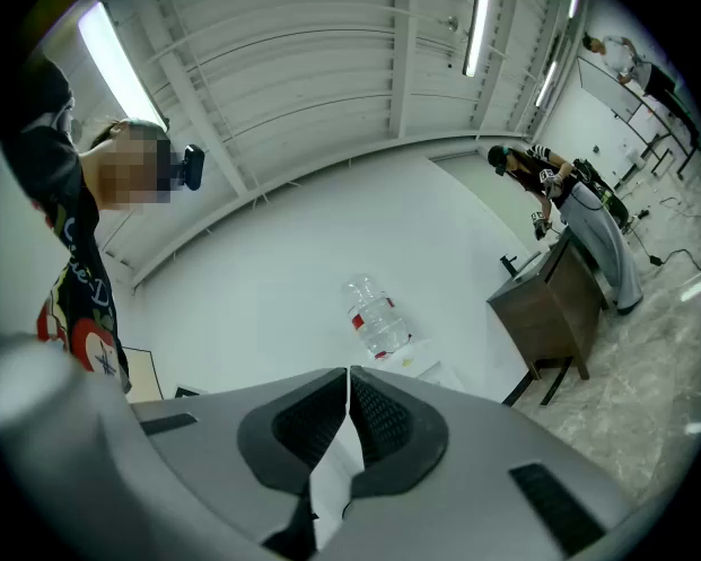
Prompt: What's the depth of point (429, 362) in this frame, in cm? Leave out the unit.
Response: 63.9

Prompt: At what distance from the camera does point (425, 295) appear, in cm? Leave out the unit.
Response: 108.6

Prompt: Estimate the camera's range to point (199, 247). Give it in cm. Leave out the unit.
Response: 138.1

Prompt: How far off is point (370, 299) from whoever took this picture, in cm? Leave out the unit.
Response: 81.4

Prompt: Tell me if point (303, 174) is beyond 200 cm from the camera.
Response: nope

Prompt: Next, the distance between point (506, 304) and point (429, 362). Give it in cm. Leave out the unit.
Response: 77.6

